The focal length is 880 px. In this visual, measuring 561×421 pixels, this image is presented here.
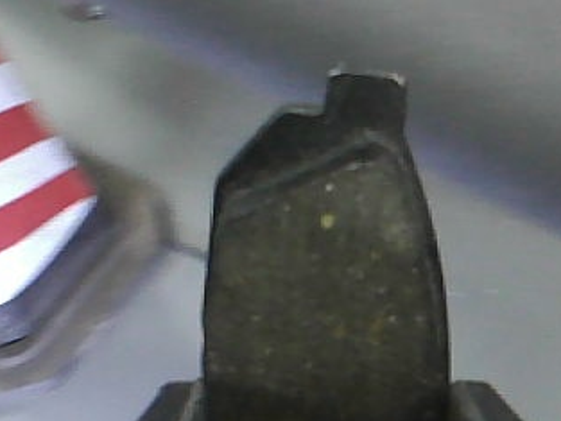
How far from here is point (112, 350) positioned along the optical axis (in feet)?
3.436

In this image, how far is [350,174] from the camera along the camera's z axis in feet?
0.374

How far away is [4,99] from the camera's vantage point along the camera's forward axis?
0.994 meters

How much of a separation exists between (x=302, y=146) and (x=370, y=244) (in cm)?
1.6

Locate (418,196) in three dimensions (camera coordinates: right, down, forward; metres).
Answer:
(0.018, -0.002, 0.116)

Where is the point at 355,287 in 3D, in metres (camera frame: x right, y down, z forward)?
(0.010, 0.010, 0.115)

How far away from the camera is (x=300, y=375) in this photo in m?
0.117

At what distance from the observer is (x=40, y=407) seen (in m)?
0.990

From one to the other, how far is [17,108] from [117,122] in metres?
0.266

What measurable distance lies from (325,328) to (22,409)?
964mm

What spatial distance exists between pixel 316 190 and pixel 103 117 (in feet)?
3.933

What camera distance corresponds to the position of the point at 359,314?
4.55 inches

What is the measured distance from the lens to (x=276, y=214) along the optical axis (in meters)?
0.115

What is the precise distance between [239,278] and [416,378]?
27mm

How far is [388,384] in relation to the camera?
11.6 centimetres

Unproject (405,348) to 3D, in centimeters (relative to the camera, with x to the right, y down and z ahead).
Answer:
(1.7, 1.8, 11.6)

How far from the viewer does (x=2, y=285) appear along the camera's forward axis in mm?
1055

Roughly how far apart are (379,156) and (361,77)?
22mm
